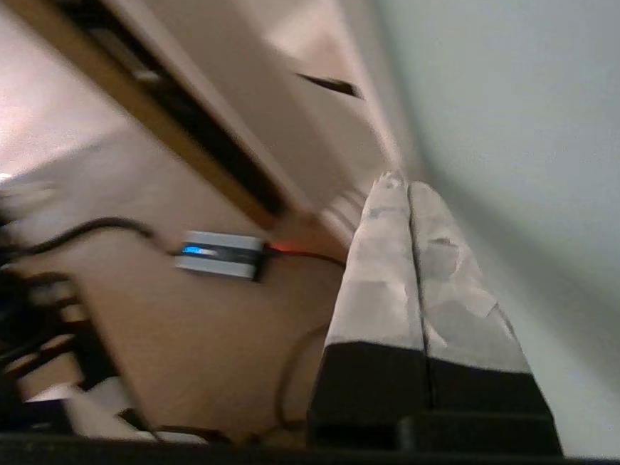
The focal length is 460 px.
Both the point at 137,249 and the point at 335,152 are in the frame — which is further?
the point at 137,249

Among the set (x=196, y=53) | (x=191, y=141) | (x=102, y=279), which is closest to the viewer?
(x=196, y=53)

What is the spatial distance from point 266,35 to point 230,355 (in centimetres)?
68.9

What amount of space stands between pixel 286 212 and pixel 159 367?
1.529ft

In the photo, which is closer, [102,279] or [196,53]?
[196,53]

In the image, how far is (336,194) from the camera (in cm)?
100.1

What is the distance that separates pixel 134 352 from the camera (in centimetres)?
113.3

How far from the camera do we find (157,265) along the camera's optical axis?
1.22 meters

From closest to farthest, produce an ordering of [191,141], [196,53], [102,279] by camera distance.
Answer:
[196,53] → [191,141] → [102,279]

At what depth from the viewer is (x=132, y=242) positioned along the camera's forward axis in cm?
127.6

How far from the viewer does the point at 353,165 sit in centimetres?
94.4

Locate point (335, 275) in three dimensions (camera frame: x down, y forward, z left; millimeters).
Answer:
(96, 1032, -62)

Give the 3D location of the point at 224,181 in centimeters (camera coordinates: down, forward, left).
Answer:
(-10.5, 96.1, 17.2)

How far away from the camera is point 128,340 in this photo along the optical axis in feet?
3.78

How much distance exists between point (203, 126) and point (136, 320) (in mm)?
547

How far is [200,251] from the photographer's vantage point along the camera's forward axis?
1138 millimetres

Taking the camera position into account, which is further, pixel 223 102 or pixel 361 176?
pixel 361 176

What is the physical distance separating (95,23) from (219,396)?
0.74 metres

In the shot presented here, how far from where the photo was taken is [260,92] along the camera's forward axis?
0.72 m

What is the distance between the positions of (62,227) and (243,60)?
967 mm

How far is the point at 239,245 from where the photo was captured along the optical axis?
110.6cm

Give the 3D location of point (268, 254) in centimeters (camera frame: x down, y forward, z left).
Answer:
(5.2, 111.2, 9.4)

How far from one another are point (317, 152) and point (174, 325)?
562 millimetres
